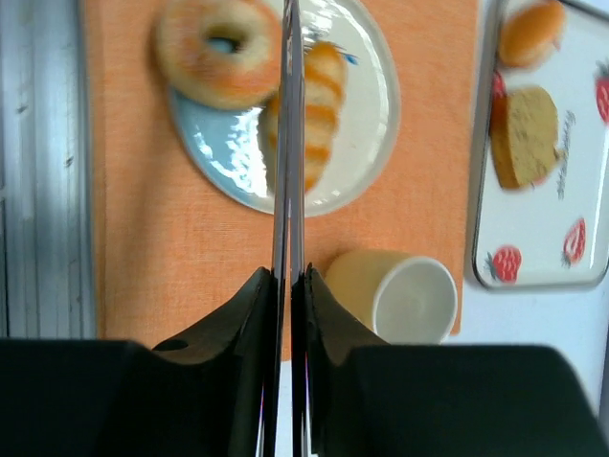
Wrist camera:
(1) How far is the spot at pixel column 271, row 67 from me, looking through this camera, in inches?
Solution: ~11 in
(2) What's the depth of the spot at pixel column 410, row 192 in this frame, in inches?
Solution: ~15 in
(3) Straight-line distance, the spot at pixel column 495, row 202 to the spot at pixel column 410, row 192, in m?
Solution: ~0.13 m
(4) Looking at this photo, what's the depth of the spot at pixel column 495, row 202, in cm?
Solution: ~45 cm
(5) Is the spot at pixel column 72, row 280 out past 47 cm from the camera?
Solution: no
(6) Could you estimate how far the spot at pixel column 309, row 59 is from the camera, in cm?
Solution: ~30 cm
